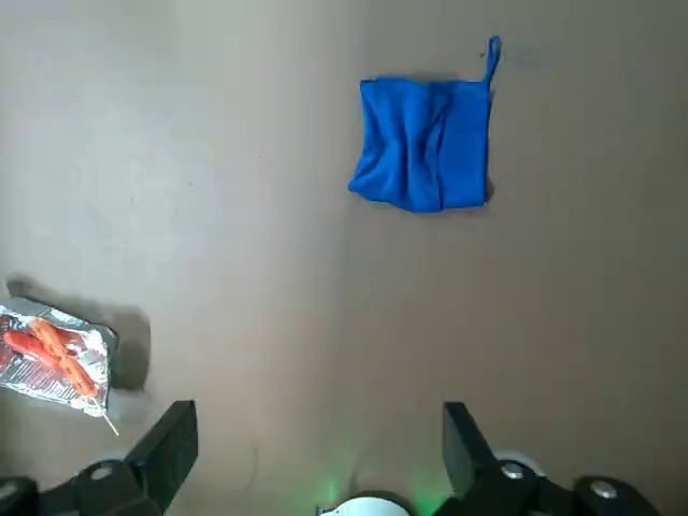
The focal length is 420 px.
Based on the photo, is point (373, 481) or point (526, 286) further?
point (373, 481)

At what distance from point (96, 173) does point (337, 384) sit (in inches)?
17.56

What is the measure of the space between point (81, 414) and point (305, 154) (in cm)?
58.9

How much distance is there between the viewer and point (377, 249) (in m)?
0.549

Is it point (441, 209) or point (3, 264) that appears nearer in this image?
point (441, 209)

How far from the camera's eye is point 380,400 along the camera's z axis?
0.628m

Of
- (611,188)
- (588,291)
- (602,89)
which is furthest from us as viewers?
(588,291)

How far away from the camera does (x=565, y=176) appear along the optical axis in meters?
0.496

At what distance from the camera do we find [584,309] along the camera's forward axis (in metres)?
0.549

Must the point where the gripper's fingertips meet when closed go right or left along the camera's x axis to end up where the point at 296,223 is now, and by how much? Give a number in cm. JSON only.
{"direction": "left", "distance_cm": 5.6}

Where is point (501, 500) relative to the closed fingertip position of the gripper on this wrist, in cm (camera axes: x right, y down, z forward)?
(4.1, -0.5, -7.1)

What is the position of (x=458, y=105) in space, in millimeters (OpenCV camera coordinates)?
(130, -178, 478)

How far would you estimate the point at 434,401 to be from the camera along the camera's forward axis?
62.0cm

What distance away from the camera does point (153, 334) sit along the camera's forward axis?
0.630m

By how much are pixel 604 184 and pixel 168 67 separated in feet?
1.778

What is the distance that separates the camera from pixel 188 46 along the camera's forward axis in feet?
1.597

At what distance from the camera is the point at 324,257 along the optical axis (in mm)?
560

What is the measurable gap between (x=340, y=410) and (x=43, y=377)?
18.25 inches

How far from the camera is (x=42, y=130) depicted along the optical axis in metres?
0.538

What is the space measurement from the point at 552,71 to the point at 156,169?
0.492 m

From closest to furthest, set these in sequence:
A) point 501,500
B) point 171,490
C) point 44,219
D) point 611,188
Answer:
point 501,500 → point 171,490 → point 611,188 → point 44,219

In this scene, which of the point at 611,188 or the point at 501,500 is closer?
the point at 501,500

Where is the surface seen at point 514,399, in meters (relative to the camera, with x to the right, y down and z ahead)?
(0.247, 0.204, 0.606)

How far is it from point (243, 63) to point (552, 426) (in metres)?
0.654

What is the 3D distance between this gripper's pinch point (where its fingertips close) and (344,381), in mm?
484

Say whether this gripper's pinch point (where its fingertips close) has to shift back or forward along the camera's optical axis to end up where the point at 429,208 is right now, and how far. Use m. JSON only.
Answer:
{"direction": "forward", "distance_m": 0.360}

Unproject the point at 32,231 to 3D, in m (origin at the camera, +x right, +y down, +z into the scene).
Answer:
(-0.447, -0.040, 0.590)
